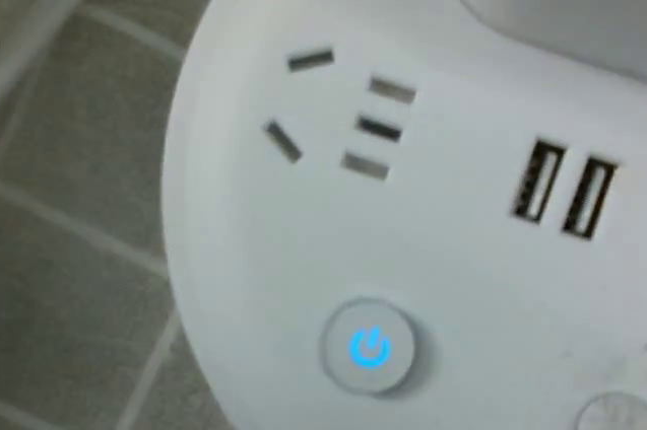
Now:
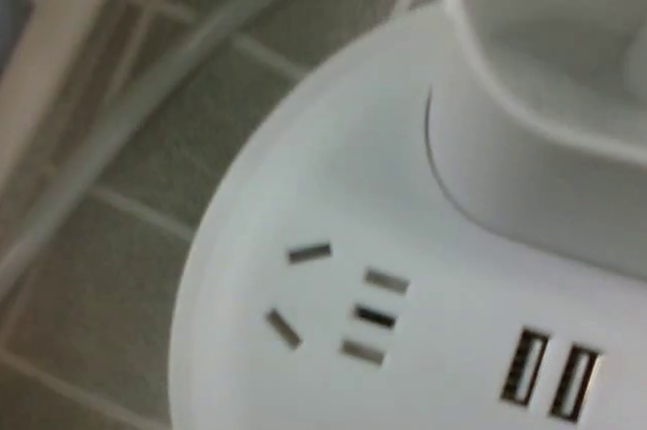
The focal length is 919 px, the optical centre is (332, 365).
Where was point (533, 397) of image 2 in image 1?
[546, 212]
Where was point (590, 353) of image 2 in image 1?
[607, 166]
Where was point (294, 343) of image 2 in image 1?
[293, 156]
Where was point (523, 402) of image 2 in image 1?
[535, 217]
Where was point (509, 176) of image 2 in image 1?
out of view
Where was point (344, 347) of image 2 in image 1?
[346, 160]
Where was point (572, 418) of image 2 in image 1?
[586, 234]
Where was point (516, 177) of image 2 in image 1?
out of view
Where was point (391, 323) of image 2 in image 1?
[396, 134]
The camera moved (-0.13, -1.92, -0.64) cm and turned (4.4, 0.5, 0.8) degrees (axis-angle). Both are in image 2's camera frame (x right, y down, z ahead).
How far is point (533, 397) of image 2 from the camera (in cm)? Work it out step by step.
Match in image 1: (546, 212)
Lens distortion: small
With the camera's turn undone = (546, 212) rotated by (-4.4, -0.5, -0.8) degrees = (534, 281)
Parallax in y = 281 - 397 = -116 px
Pixels from centre = 281 - 365 = -84 px
Depth = (focal length * move down - pixels from centre * move ahead) / parallax = (919 * (-1.92) - (-84) * (-0.64)) / (-116) = (-1764.48 - 53.76) / (-116) = -1818.24 / (-116) = 15.7 cm
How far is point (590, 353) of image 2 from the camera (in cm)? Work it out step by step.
Match in image 1: (607, 166)
Lens distortion: small
With the camera's turn undone = (607, 166) rotated by (-4.4, -0.5, -0.8) degrees = (592, 236)
Parallax in y = 236 - 353 = -117 px
Pixels from centre = 236 - 365 = -129 px
Depth = (focal length * move down - pixels from centre * move ahead) / parallax = (919 * (-1.92) - (-129) * (-0.64)) / (-117) = (-1764.48 - 82.56) / (-117) = -1847.04 / (-117) = 15.8 cm
